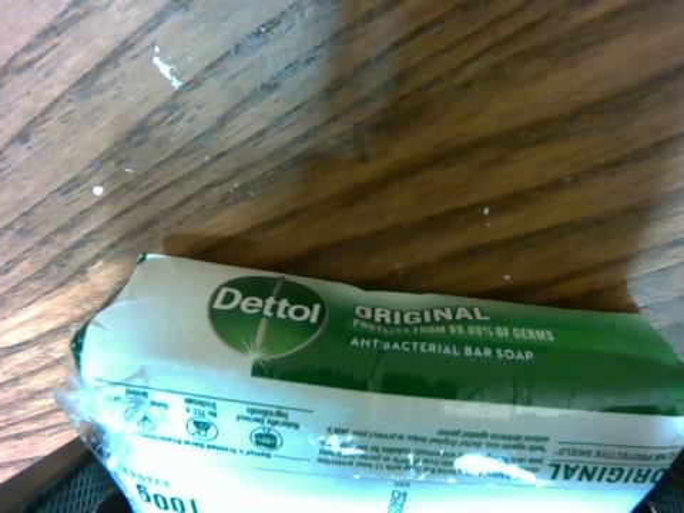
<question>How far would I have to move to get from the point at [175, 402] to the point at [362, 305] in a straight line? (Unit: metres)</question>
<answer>Somewhere around 0.029 metres.</answer>
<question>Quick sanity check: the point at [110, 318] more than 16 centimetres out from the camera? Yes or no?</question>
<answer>No.</answer>
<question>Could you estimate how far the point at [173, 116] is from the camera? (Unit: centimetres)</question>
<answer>The depth is 7.2 centimetres.</answer>
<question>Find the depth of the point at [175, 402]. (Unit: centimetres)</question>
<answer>Somewhere near 6.2 centimetres.</answer>
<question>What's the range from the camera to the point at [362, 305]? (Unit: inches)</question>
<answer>It's about 2.8 inches away.</answer>
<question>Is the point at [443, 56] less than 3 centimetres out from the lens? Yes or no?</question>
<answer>No.</answer>
